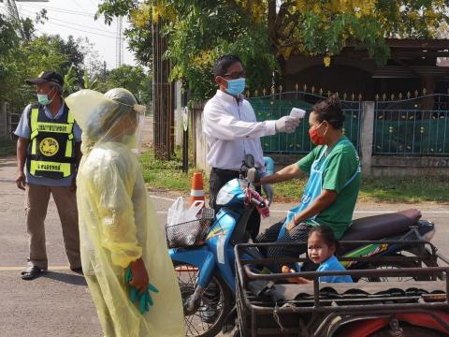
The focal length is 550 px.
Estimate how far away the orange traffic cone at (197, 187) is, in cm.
582.0
